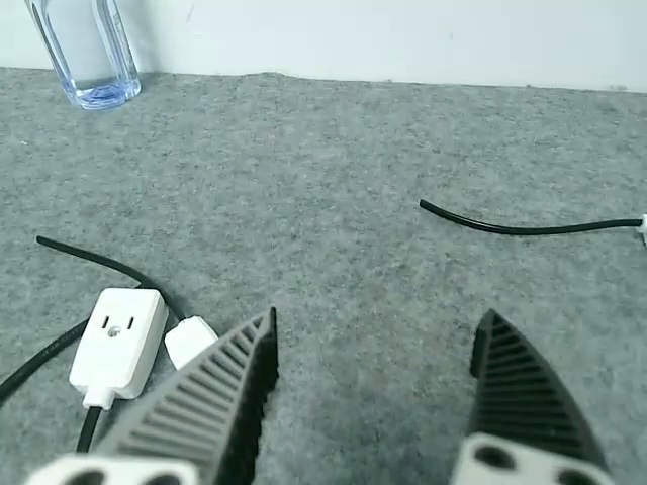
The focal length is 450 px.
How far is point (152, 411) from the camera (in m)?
0.086
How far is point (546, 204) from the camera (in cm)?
30.3
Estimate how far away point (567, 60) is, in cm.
39.7
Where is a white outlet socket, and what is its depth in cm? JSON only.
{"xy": [119, 338], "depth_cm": 21.0}
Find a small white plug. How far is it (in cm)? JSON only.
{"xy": [189, 338], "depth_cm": 19.9}
